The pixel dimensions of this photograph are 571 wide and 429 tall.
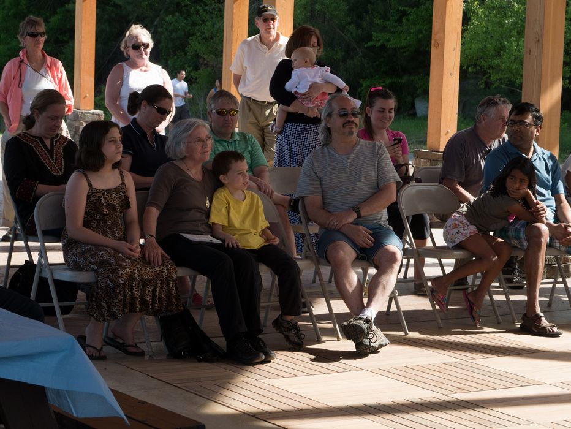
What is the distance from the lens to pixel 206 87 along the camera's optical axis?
5469cm

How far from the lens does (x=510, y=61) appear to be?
4750 centimetres

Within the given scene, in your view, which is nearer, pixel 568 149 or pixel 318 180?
pixel 318 180

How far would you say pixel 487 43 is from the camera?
160 feet

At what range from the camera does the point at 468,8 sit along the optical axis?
49.9 m

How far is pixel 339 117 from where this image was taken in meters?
9.27

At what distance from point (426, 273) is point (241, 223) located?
156 inches

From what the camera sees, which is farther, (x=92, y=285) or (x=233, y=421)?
(x=92, y=285)

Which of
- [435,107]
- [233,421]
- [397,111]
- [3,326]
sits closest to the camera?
[3,326]

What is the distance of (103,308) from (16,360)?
3.61 metres

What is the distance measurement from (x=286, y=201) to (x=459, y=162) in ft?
5.65

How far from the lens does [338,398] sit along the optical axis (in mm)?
6948

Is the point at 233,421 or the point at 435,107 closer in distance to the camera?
the point at 233,421

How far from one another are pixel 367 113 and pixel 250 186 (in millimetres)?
1447

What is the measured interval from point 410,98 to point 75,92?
92.9 feet

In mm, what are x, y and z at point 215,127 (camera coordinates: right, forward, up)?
(-445, 9787, 559)

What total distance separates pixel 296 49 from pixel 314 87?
1.28 feet

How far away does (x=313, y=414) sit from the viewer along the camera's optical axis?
6.51 metres

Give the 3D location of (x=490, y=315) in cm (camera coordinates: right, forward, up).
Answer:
(137, 1022, -68)

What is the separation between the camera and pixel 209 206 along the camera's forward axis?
29.1ft

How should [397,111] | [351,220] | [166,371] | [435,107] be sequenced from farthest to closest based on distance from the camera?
[397,111] → [435,107] → [351,220] → [166,371]

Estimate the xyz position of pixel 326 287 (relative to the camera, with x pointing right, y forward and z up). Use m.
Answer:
(0.31, 11.54, -0.55)

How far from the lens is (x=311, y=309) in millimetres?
8990
